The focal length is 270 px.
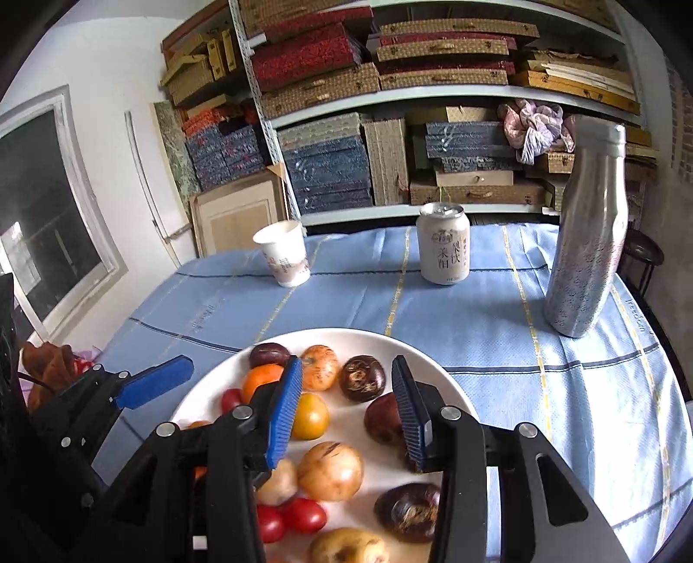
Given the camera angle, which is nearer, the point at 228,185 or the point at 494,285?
the point at 494,285

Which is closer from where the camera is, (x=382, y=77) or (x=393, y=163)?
(x=382, y=77)

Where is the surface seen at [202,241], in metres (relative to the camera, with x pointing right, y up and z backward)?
(-0.837, 0.306, -1.343)

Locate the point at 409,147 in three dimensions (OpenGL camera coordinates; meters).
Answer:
(0.281, 0.674, -1.061)

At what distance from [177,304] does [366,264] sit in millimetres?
358

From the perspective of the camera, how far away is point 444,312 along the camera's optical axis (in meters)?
0.278

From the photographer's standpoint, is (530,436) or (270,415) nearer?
(530,436)

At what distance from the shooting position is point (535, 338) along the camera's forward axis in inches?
8.52

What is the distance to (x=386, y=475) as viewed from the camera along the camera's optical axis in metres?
0.153

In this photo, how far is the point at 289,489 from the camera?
0.440 ft

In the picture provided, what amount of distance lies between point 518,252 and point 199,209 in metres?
1.492

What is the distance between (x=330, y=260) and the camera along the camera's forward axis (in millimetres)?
425

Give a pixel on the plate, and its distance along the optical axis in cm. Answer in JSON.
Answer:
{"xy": [419, 365], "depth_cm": 19.6}

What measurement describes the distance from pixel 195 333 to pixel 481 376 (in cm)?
37.2

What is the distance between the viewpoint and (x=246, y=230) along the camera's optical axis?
1.237 m

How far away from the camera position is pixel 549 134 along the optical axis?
0.662 metres

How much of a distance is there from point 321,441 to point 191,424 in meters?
0.117

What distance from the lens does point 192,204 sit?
4.200 ft
